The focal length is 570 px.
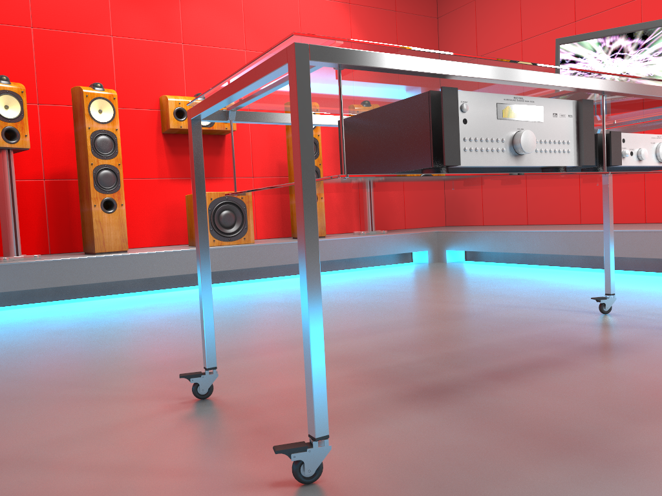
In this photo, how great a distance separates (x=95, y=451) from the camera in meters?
1.07

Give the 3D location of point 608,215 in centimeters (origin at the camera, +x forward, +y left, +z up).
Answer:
(209, -101, 12)

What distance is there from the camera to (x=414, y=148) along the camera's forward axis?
1.11 metres

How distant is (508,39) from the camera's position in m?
4.78

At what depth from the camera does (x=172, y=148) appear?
4252mm

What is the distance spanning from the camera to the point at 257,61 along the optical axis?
3.21ft

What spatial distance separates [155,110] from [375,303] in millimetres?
2493

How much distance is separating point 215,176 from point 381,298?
7.01 ft

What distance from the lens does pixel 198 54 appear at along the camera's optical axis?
434cm

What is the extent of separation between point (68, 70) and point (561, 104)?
362 centimetres

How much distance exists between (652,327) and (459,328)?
611 millimetres

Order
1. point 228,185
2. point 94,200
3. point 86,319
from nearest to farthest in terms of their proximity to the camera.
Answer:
point 86,319 → point 94,200 → point 228,185

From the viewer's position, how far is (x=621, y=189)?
13.2 ft

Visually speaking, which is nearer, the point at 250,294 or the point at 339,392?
the point at 339,392

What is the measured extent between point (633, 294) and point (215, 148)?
3.08m

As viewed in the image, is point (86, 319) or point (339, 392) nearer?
point (339, 392)

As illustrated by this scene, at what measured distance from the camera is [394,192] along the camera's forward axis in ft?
17.3

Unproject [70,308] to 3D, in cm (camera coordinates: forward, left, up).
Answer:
(300, 136, -32)

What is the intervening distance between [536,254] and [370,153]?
304 centimetres

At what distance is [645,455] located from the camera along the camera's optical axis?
932mm

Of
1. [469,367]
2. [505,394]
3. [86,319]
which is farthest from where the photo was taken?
[86,319]

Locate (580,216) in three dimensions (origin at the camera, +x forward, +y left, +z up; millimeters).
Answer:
(4317, -1881, 236)
